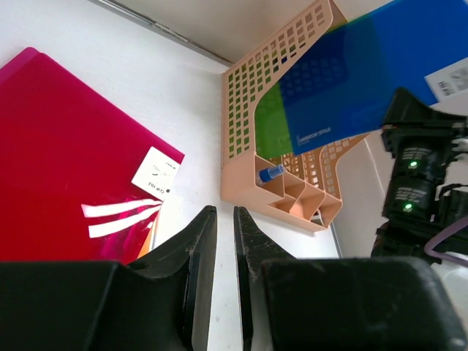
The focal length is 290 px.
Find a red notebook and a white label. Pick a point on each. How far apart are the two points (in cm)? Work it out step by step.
Red notebook: at (86, 175), depth: about 35.2 cm
White label: at (156, 172), depth: about 41.9 cm
Difference in the image plane: about 6.9 cm
Depth difference = 41.9 - 35.2 = 6.7 cm
Total distance = sqrt(difference in the image plane^2 + depth difference^2) = sqrt(6.9^2 + 6.7^2) = 9.6 cm
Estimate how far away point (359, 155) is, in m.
0.85
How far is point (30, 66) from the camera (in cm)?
35.1
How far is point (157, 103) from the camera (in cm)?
50.2
